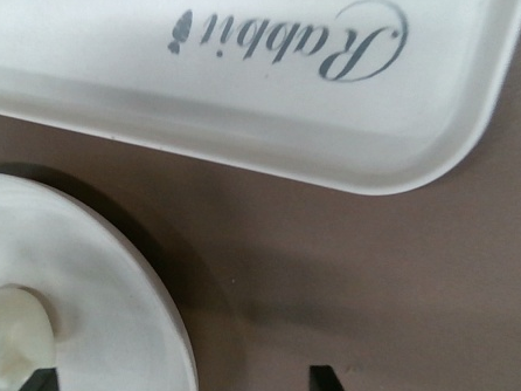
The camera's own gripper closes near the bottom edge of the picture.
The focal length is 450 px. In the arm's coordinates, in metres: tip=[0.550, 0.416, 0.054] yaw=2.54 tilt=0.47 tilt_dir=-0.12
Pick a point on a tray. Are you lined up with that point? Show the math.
Tray: pixel (334, 59)
Spot straight below the gripper: (239, 304)
Offset right in the picture ≈ 0.037 m
Offset up in the picture ≈ 0.109 m
Picture right, in the arm's axes = (cos(yaw), sin(yaw)) = (cos(2.54), sin(2.54)) = (-0.824, 0.566)
Picture up, in the arm's axes = (-sin(yaw), cos(yaw)) = (-0.566, -0.824)
Move = offset right * picture right + offset up * picture up = 0.037 * (-0.824, 0.566) + 0.109 * (-0.566, -0.824) = (-0.092, -0.069) m
New position = tip + move = (0.550, 0.416) + (-0.092, -0.069) = (0.458, 0.347) m
Length of the move = sqrt((-0.092)^2 + (-0.069)^2) = 0.115 m
Lined up (within 0.02 m)? 0.115 >= 0.02, so no
